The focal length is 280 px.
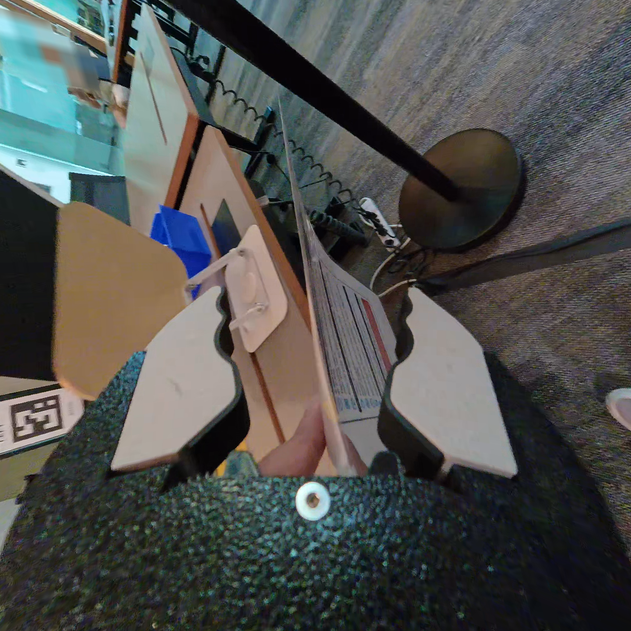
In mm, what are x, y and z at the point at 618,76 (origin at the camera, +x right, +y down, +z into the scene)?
(742, -587, 668)

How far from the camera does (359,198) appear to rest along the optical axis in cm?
126.5

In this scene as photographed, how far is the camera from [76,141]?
175.90 inches

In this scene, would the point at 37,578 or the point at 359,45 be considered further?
the point at 359,45

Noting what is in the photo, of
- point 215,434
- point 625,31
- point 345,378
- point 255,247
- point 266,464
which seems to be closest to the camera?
point 215,434

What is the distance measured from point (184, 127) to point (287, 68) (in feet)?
1.599

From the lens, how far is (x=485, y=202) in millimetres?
817

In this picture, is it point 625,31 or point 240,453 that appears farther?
point 625,31

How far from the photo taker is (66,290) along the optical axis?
1.211 ft

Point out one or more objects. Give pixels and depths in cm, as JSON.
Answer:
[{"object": "blue bin", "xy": [182, 236], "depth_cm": 71.1}, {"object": "wooden table", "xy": [288, 355], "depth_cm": 47.5}, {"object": "white plate", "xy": [254, 288], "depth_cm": 54.3}, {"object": "laminated printed sheet", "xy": [349, 344], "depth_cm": 21.4}, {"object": "square-patterned marker card", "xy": [29, 421], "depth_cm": 115.5}, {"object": "tan board", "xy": [115, 297], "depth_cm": 43.3}]

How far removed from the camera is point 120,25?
2.036 m

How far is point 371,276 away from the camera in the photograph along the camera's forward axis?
1211 mm

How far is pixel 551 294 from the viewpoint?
0.763m

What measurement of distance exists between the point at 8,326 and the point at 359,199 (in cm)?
123.2

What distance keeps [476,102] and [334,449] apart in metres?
1.207

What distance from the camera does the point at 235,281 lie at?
614mm

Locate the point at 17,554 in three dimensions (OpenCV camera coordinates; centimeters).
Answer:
(-4.9, 3.9, 4.7)

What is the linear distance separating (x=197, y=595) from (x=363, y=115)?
68.4 centimetres
